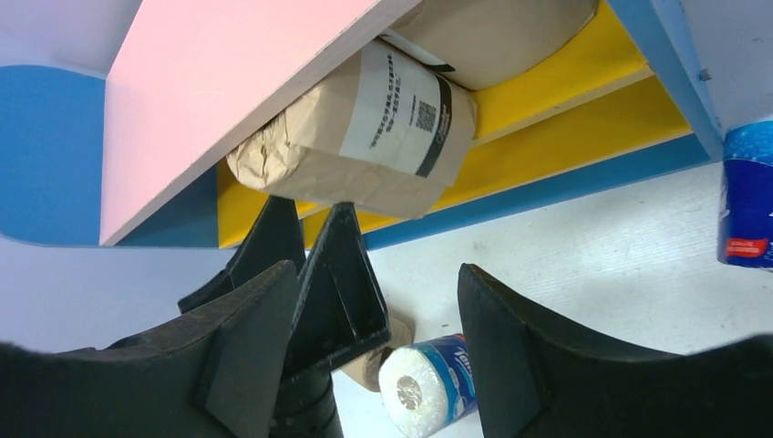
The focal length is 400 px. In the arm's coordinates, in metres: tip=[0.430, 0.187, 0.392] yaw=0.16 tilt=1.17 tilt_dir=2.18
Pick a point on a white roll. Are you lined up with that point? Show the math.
White roll: pixel (425, 379)
Going straight down, the gripper lands at: (637, 264)
Gap right in the picture ≈ -0.201 m
Gap up in the picture ≈ -0.135 m
Picture right, in the arm's axes = (cos(yaw), sin(yaw)) = (cos(0.16), sin(0.16)) = (0.987, 0.159)
Picture up, in the arm's axes = (-sin(yaw), cos(yaw)) = (-0.159, 0.987)
Move = gap right · picture right + gap up · picture up = -0.201 · (0.987, 0.159) + (-0.135) · (-0.159, 0.987) = (-0.177, -0.165) m
Target = tip + move = (0.430, 0.187) + (-0.177, -0.165) = (0.253, 0.022) m
Length of the move = √((-0.177)² + (-0.165)²) = 0.242 m
Lined up (within 0.02 m)? 0.242 ≥ 0.02, so no
